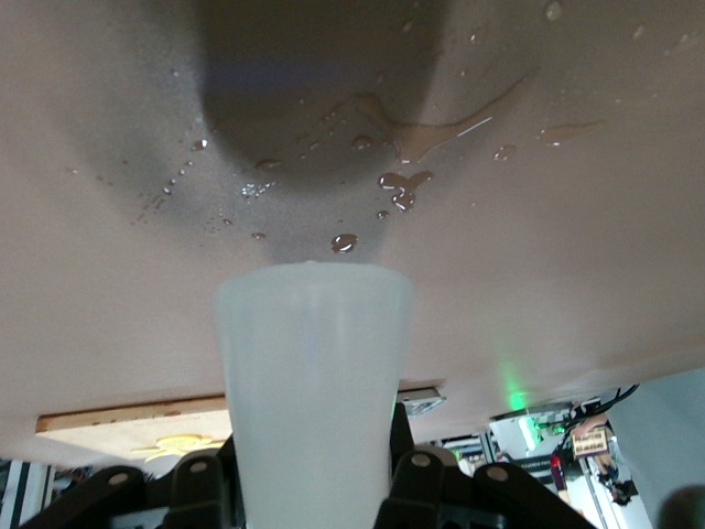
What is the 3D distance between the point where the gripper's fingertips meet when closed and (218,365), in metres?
0.230

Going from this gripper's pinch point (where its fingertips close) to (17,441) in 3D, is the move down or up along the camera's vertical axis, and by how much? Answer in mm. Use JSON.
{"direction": "down", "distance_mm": 148}

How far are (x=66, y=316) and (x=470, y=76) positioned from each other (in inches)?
9.60

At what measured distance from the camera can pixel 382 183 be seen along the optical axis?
0.578 feet

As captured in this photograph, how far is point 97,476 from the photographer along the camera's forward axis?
108 millimetres

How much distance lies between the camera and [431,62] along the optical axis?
12.7cm

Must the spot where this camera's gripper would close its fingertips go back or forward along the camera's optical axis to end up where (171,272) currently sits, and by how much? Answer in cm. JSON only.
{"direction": "forward", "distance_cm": 5.1}

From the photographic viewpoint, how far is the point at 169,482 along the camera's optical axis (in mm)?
114

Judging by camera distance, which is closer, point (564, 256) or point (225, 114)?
point (225, 114)

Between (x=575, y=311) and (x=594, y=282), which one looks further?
(x=575, y=311)

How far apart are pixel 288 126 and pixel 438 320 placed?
0.244m

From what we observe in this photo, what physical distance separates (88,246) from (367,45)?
0.146m

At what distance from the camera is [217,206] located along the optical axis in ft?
0.570

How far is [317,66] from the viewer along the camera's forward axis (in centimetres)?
12.3

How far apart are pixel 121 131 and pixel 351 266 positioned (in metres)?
0.084

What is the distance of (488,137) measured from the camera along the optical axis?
0.160 m

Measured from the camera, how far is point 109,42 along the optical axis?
10.8 cm

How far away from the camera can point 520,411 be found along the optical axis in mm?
1159

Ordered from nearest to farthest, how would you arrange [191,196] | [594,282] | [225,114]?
[225,114], [191,196], [594,282]

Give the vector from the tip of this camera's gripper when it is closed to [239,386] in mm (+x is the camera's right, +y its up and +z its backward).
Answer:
(-23, 25, 39)

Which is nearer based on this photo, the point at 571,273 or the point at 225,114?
the point at 225,114

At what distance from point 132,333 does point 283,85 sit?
21.7 cm

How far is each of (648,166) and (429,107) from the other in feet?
0.402

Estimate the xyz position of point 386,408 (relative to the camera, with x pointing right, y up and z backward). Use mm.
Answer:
(9, -42, -125)

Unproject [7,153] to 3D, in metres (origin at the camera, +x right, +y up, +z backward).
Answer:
(-0.110, 0.036, -0.134)

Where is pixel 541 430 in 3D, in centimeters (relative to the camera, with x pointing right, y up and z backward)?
(49.9, -43.9, -113.3)

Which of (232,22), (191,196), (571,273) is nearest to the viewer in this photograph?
(232,22)
